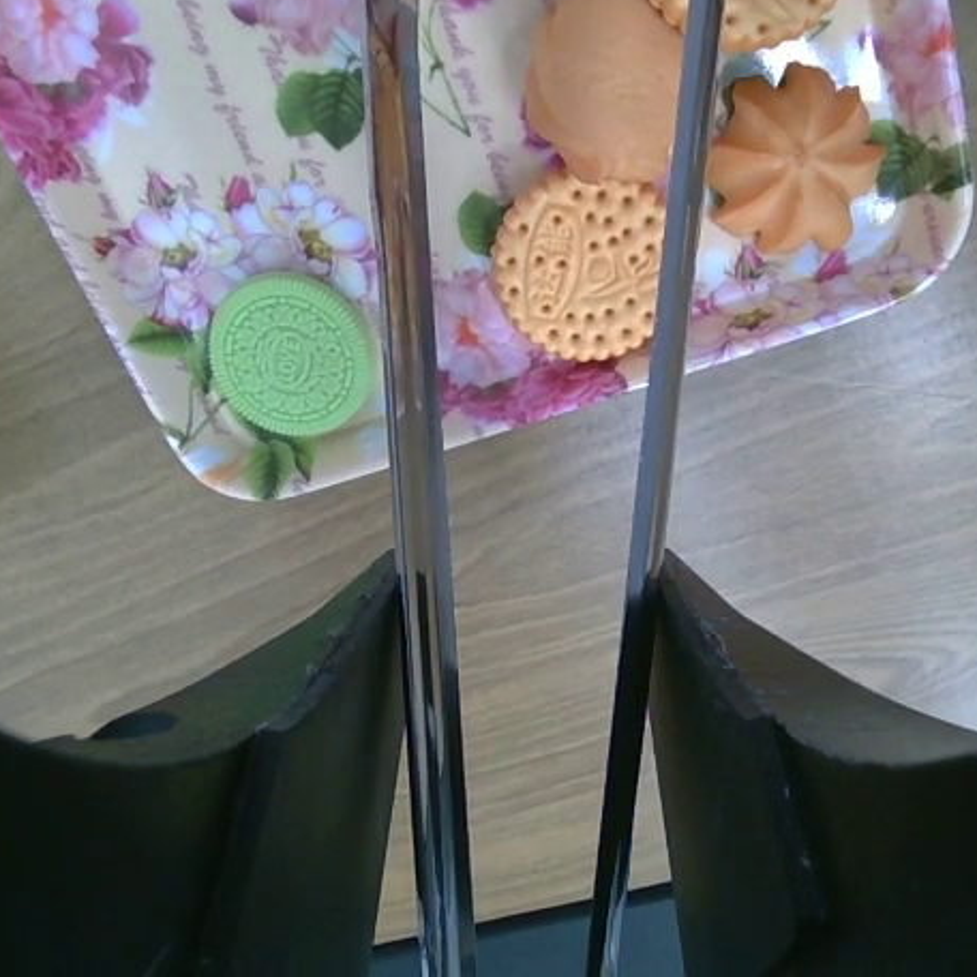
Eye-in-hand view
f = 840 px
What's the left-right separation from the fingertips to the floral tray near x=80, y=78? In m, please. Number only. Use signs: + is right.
-0.11
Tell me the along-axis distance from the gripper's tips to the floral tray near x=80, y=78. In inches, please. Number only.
5
